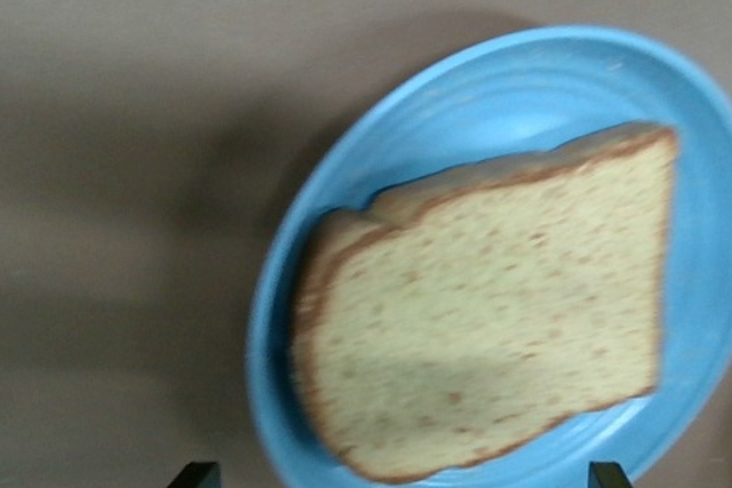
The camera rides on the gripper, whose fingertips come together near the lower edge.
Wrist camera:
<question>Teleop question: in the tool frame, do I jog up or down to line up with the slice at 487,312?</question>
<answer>Up</answer>
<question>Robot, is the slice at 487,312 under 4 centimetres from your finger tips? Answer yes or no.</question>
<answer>No</answer>
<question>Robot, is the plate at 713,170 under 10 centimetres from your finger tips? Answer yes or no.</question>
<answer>No</answer>
